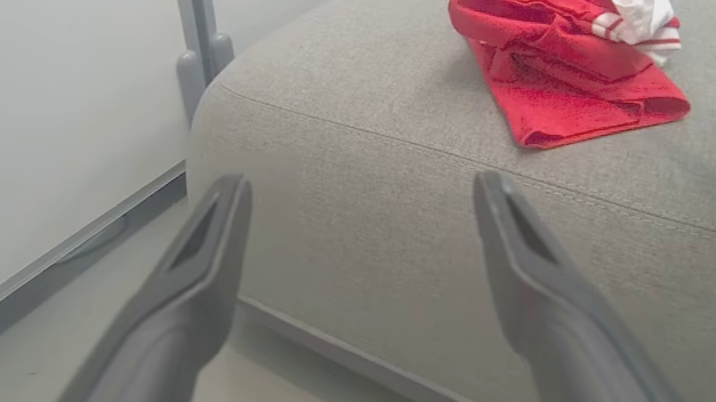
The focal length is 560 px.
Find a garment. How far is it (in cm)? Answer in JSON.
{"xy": [562, 17], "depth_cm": 39.0}
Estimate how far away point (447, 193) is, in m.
0.400
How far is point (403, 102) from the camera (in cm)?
43.9
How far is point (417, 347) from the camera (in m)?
0.470
